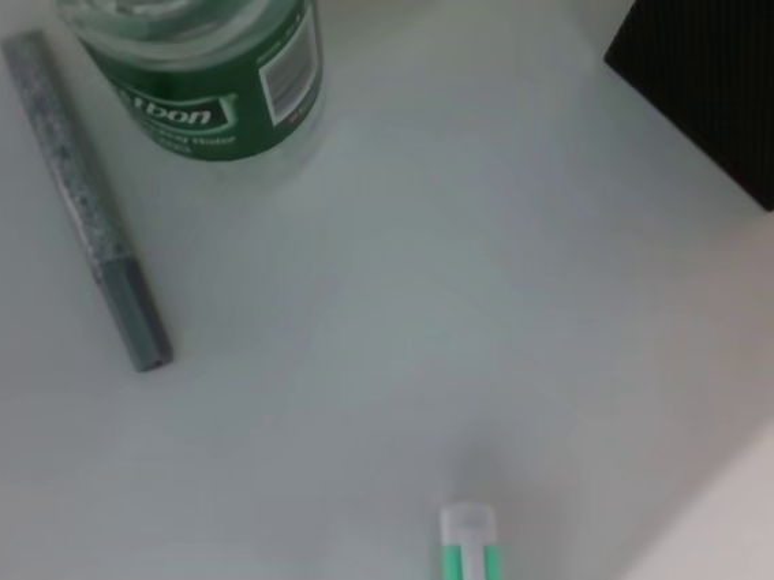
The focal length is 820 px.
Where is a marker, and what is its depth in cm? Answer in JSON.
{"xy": [116, 272], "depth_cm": 24.0}
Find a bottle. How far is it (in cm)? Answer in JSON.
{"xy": [217, 75], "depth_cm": 18.0}
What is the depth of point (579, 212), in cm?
24.9
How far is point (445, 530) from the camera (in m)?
0.231
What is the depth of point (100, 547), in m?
0.237
